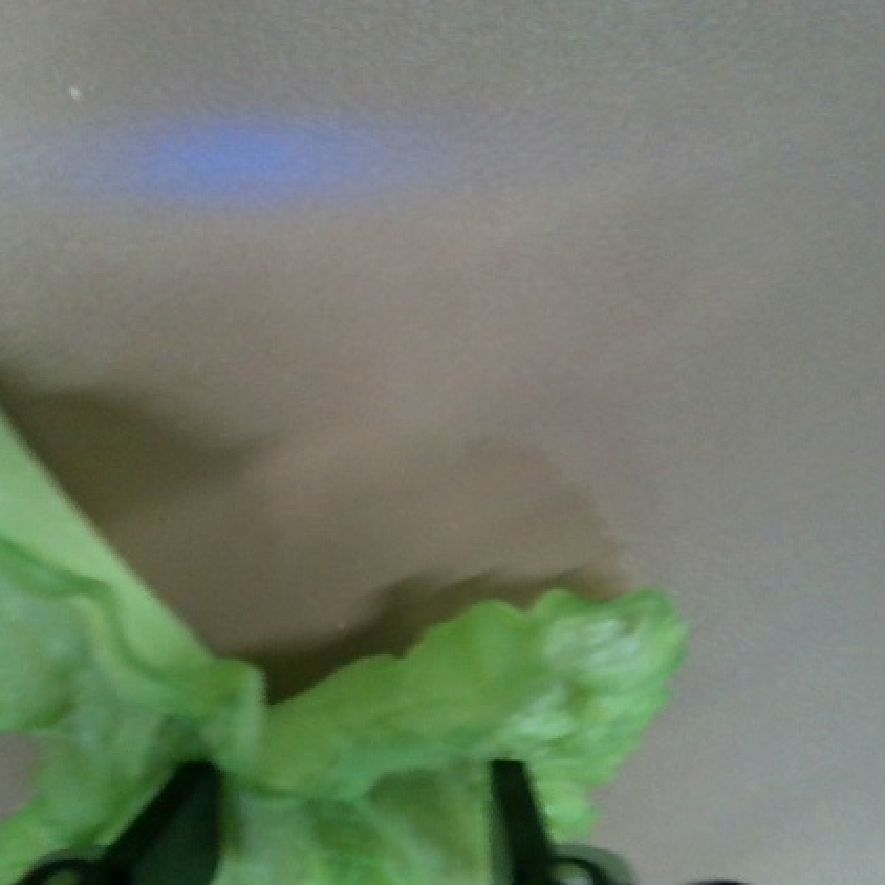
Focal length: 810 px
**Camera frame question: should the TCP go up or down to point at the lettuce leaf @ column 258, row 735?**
up

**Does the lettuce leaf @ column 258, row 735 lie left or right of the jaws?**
left

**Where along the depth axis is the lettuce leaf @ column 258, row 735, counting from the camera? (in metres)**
0.129

